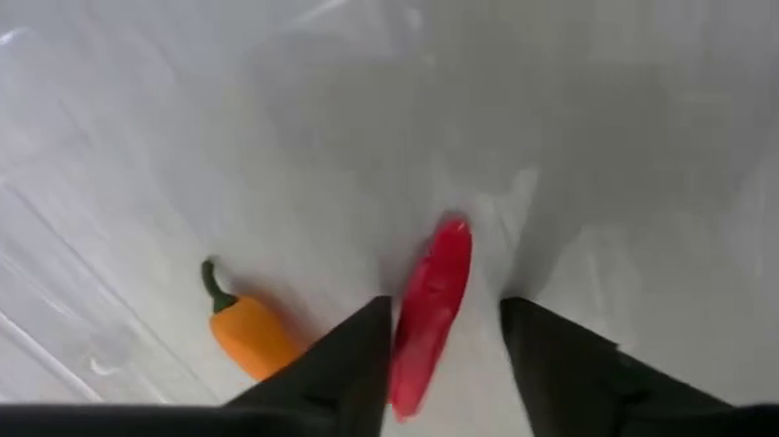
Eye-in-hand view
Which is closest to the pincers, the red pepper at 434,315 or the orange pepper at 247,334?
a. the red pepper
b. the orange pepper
a
